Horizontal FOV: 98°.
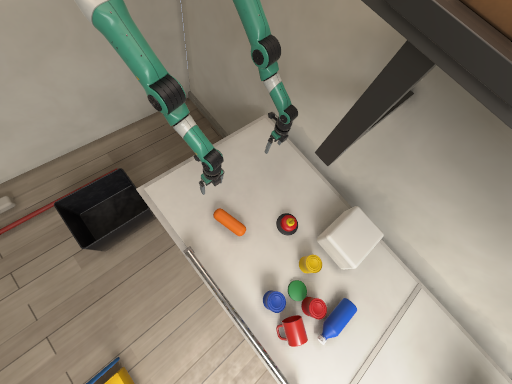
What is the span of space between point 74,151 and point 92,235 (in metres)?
0.796

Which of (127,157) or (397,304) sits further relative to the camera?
(127,157)

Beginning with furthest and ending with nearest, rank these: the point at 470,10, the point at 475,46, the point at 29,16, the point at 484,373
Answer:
1. the point at 29,16
2. the point at 484,373
3. the point at 470,10
4. the point at 475,46

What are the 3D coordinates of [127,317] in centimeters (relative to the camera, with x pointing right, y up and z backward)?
(-92.0, -89.9, -159.4)

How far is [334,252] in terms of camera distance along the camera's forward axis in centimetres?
106.6

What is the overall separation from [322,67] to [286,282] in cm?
101.6

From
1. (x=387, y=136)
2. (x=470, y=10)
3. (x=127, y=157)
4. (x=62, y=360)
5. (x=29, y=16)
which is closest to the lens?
(x=470, y=10)

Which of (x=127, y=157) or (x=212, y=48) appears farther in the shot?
(x=127, y=157)

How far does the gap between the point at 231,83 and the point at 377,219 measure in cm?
137.0

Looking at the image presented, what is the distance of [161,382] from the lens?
59.09 inches

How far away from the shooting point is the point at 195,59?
6.142 feet

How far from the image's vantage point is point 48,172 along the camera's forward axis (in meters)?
1.844

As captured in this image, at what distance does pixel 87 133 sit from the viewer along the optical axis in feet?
6.260

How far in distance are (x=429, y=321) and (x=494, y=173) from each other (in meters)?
0.799

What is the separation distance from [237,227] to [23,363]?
170.1 cm

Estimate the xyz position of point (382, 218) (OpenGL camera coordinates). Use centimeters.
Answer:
(72.2, -15.1, -127.0)

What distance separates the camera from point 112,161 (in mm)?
1977

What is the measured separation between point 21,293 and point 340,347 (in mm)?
2061

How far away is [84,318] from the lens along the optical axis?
1546mm

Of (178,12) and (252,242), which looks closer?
(252,242)

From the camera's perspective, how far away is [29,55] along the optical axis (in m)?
1.264

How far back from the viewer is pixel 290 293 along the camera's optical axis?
1023 mm

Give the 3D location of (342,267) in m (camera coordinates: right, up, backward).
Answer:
(0.423, -0.370, -1.090)
